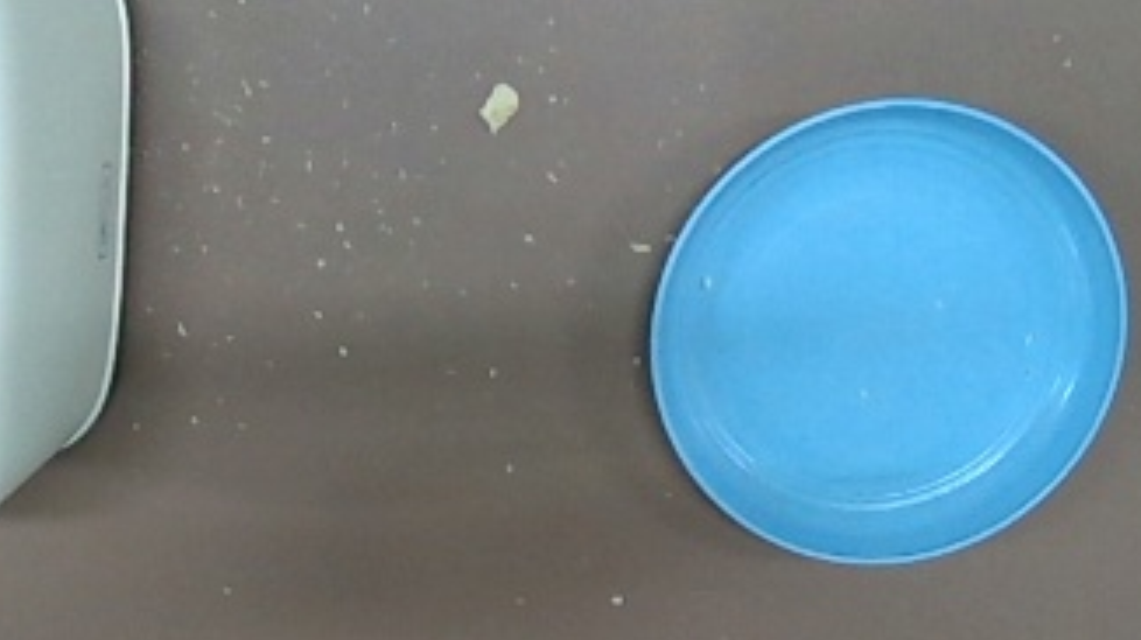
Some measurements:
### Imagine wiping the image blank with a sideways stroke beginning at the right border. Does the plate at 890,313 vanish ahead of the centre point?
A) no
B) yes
B

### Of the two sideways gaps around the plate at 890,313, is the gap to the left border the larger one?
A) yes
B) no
A

